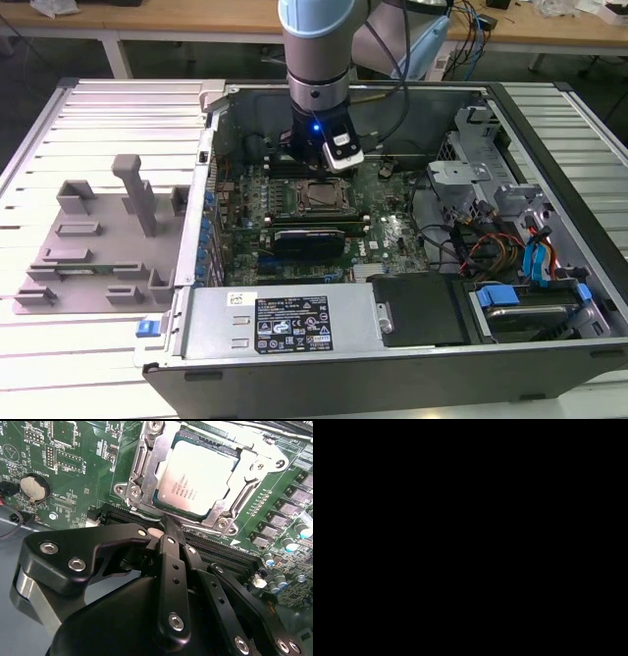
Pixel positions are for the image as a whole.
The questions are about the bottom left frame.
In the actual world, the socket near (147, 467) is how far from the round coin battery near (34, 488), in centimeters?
About 9.4 centimeters
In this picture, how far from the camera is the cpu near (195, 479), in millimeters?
About 128 millimeters
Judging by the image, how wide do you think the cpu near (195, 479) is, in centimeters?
About 4.4 centimeters
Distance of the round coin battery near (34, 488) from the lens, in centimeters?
About 15.3 centimeters
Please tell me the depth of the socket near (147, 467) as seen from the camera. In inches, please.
About 5.1 inches
